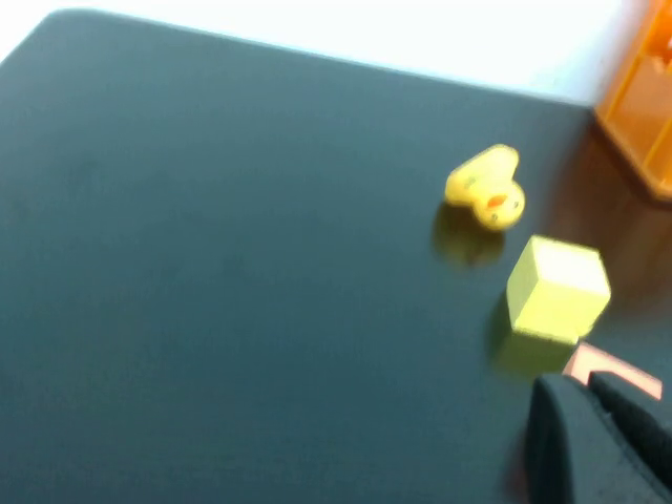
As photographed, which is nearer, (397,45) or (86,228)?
(86,228)

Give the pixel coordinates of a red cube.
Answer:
(621, 373)

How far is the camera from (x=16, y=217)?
1.049 feet

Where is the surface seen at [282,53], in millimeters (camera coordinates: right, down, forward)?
(-43, -182, 556)

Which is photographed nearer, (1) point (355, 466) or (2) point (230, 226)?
(1) point (355, 466)

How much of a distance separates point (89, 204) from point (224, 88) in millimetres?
178

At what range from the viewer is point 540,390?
0.353ft

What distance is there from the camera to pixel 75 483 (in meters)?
0.221

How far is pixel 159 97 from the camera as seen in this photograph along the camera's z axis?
0.447m

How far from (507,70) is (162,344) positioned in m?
0.452

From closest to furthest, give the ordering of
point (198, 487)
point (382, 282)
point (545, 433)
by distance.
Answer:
1. point (545, 433)
2. point (198, 487)
3. point (382, 282)

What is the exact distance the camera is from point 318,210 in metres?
0.381

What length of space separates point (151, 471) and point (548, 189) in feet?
1.142

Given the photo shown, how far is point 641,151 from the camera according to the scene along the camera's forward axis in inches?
20.40

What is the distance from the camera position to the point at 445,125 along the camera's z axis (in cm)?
51.2

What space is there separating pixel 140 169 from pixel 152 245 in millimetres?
70

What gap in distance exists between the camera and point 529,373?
1.020ft

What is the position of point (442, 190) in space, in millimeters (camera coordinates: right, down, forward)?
(75, -48, 431)
